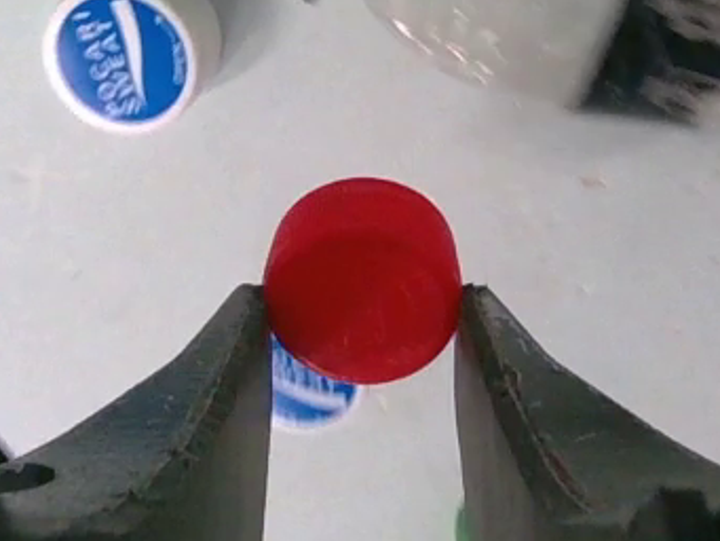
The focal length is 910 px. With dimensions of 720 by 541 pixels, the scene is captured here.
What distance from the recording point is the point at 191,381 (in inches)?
4.03

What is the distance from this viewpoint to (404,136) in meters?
0.181

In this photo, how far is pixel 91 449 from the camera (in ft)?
0.277

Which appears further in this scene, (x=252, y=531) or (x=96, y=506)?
(x=252, y=531)

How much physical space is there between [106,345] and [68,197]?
0.039 m

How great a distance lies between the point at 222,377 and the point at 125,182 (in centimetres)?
10.1

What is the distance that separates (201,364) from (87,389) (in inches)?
4.94

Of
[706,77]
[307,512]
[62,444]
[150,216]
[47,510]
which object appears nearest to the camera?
[47,510]

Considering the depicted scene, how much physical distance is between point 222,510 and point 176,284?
10.9cm

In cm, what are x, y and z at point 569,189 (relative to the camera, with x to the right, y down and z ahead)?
(4.2, -1.7, 18.4)

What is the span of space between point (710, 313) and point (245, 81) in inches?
4.32

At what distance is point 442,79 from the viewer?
0.174 metres

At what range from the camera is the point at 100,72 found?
0.164m

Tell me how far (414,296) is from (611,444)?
0.053 m

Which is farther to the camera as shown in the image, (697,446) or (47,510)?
(697,446)

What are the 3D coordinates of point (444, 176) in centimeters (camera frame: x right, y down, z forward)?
(1.7, -1.9, 18.5)

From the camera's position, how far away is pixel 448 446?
22.1 centimetres

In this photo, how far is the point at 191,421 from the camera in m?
0.091

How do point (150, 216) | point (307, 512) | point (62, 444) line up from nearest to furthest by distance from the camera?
point (62, 444) → point (150, 216) → point (307, 512)

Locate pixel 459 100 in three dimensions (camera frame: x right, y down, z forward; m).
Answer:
(0.019, -0.033, 0.176)

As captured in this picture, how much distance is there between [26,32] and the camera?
6.95 inches

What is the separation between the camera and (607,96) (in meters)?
0.122

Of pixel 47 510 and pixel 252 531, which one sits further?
pixel 252 531
